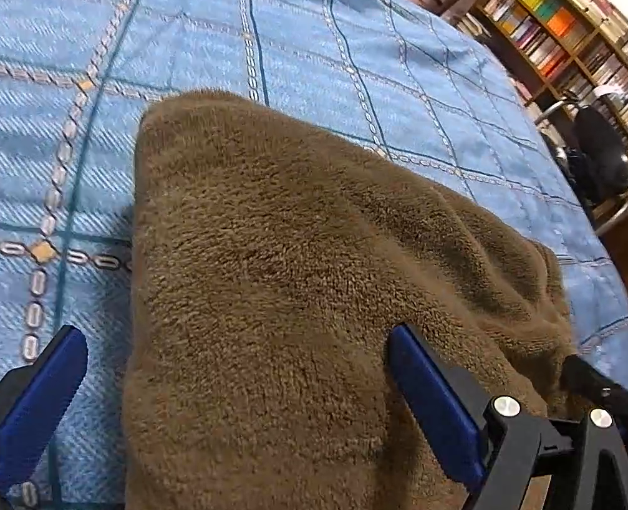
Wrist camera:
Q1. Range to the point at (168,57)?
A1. About 26.3 cm.

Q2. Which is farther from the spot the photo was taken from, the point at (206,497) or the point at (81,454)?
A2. The point at (81,454).

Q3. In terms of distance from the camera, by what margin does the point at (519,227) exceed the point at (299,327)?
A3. About 35.1 cm.

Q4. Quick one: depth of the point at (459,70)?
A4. About 64.1 cm.

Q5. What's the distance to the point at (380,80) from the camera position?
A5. About 44.2 cm.

